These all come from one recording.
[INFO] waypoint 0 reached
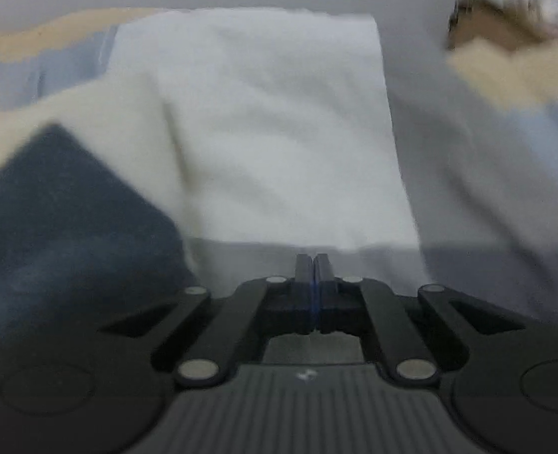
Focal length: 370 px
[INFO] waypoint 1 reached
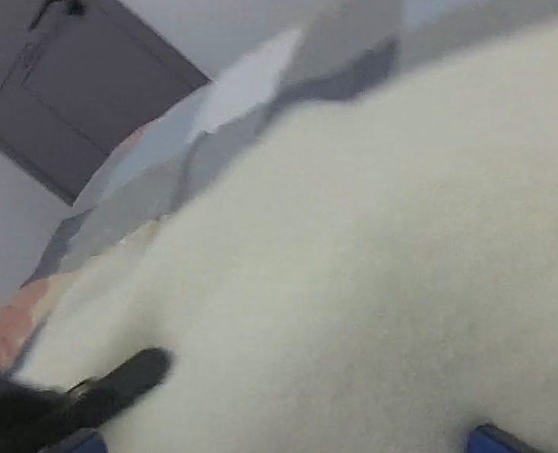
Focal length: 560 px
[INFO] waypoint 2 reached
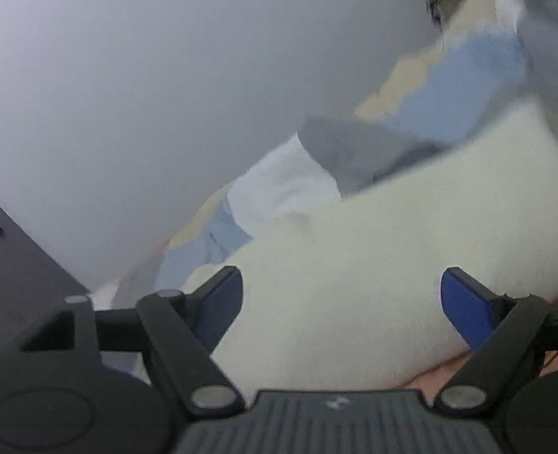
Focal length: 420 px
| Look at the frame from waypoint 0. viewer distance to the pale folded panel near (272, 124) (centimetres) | 20.3 |
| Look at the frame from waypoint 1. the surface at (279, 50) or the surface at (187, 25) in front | surface at (279, 50) |
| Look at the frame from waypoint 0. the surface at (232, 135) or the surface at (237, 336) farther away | surface at (232, 135) |
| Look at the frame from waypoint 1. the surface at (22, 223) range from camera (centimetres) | 188.8 |
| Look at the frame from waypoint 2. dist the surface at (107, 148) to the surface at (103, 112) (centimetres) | 12.1 |
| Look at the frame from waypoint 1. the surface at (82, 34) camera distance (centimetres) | 143.3 |
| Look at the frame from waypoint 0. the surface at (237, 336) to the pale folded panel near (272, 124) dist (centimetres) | 15.2 |
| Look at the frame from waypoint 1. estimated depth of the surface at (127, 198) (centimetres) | 80.2 |
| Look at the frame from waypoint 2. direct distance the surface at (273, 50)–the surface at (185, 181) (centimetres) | 51.4 |
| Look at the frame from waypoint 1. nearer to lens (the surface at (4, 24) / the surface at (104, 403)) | surface at (104, 403) |
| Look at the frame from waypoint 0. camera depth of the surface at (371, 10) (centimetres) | 76.6 |
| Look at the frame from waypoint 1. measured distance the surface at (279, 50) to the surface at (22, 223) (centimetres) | 146.6 |
